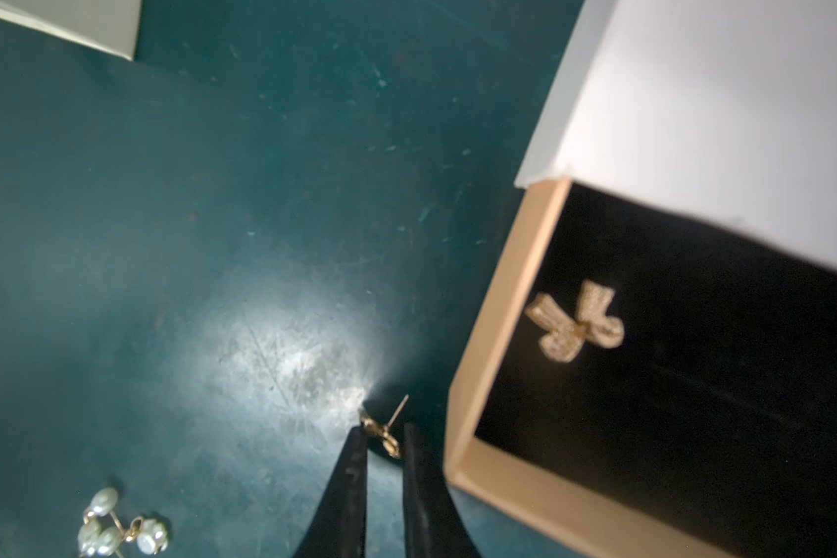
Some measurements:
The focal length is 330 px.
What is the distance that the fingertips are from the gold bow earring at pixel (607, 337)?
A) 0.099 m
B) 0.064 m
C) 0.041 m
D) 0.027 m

B

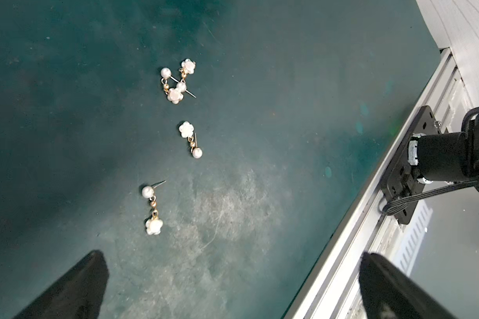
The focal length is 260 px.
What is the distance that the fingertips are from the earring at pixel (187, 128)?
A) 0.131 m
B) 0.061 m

A

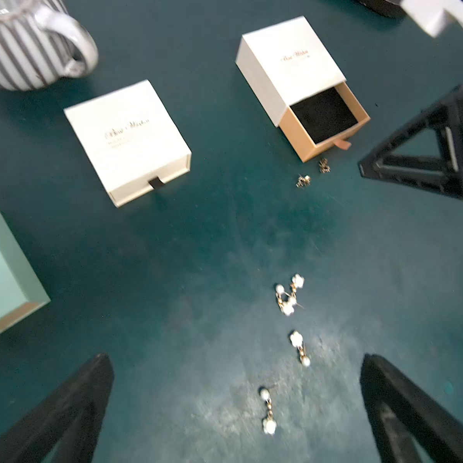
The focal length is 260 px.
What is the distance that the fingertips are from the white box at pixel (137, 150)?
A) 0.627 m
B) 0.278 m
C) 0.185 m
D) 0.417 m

C

